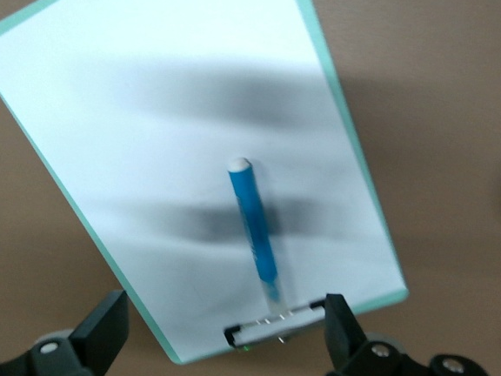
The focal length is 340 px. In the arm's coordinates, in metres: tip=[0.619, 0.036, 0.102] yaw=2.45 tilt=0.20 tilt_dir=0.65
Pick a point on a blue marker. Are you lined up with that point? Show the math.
Blue marker: pixel (241, 171)
Spot straight below the gripper: (241, 221)
Offset right in the image ≈ 0.001 m
Offset up in the image ≈ 0.041 m
Image right, in the arm's axes = (cos(yaw), sin(yaw)) = (cos(2.45), sin(2.45)) = (-0.770, 0.638)
Image up, in the arm's axes = (-sin(yaw), cos(yaw)) = (-0.638, -0.770)
Move = offset right · image right + offset up · image up = 0.001 · (-0.770, 0.638) + 0.041 · (-0.638, -0.770) = (-0.027, -0.031) m
New position = tip + move = (0.619, 0.036) + (-0.027, -0.031) = (0.592, 0.005) m
Length of the move = √((-0.027)² + (-0.031)²) = 0.041 m
Lined up (within 0.02 m)? 0.041 ≥ 0.02, so no
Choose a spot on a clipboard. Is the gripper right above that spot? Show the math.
Clipboard: pixel (140, 77)
Spot straight below the gripper: (241, 221)
Offset right in the image ≈ -0.068 m
Offset up in the image ≈ 0.104 m
Image right, in the arm's axes = (cos(yaw), sin(yaw)) = (cos(2.45), sin(2.45)) = (-0.770, 0.638)
Image up, in the arm's axes = (-sin(yaw), cos(yaw)) = (-0.638, -0.770)
Move = offset right · image right + offset up · image up = -0.068 · (-0.770, 0.638) + 0.104 · (-0.638, -0.770) = (-0.014, -0.123) m
New position = tip + move = (0.619, 0.036) + (-0.014, -0.123) = (0.605, -0.087) m
Length of the move = √((-0.014)² + (-0.123)²) = 0.124 m
Lined up (within 0.02 m)? 0.124 ≥ 0.02, so no
